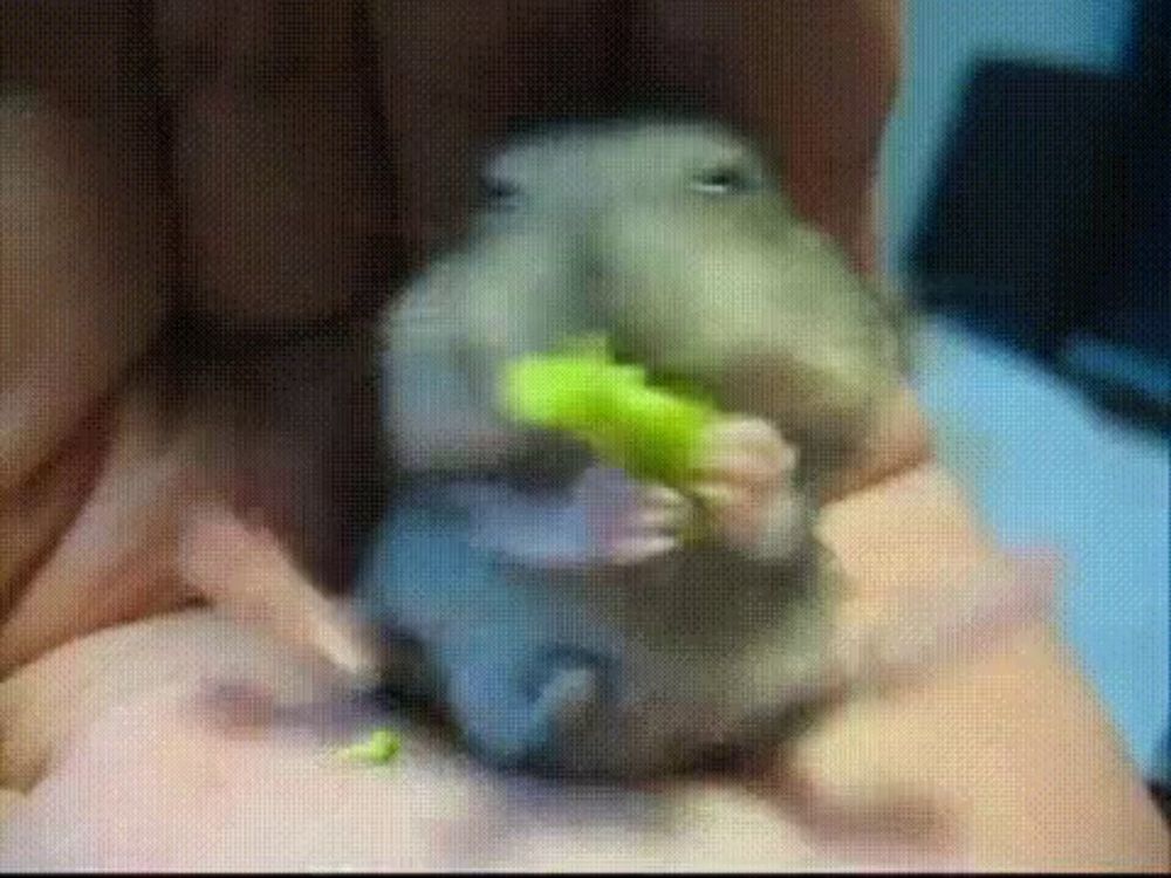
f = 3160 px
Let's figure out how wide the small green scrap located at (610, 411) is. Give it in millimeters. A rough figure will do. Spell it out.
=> seven millimetres
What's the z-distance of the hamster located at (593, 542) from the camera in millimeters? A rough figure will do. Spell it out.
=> two hundred forty-six millimetres
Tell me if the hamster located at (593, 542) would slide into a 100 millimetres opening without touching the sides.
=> yep
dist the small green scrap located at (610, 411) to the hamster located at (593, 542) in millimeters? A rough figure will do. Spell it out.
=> twelve millimetres
